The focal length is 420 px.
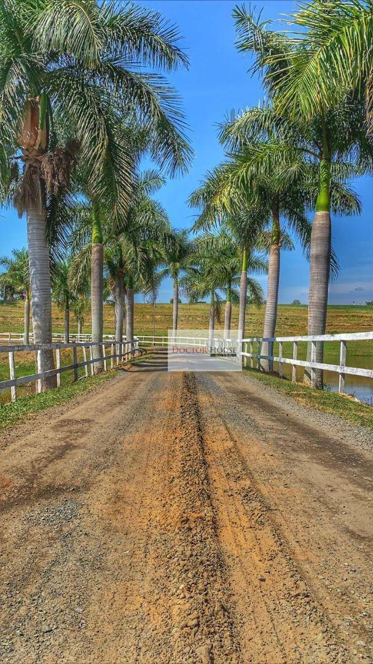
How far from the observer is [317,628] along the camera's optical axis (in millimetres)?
1865

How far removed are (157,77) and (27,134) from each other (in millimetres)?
4007

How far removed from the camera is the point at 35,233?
10.9 metres

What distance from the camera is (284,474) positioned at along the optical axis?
12.5 feet

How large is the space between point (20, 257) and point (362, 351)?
121 feet

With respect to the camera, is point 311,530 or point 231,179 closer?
point 311,530

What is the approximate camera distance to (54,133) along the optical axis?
12.8 meters

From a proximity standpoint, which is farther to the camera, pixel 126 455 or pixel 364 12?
pixel 364 12

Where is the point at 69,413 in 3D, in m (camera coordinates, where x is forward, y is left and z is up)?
(6.85, 1.92, -1.34)

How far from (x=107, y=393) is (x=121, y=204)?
536cm

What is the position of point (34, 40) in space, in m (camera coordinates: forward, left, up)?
(10.10, 3.69, 7.06)

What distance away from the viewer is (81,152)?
37.7 feet

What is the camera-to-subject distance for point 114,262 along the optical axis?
85.4ft

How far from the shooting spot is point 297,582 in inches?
86.4

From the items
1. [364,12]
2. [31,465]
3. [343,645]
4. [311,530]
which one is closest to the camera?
[343,645]

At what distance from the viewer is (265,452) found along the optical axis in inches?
177

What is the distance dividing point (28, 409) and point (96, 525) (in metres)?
5.01

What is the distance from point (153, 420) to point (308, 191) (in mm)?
13398

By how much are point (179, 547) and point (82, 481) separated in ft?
4.80

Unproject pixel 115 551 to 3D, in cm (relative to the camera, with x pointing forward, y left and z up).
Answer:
(253, 43, -133)

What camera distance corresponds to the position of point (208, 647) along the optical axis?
5.77ft

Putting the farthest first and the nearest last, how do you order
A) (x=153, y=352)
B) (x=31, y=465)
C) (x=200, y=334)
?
(x=200, y=334)
(x=153, y=352)
(x=31, y=465)

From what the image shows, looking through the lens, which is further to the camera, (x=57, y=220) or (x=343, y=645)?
(x=57, y=220)
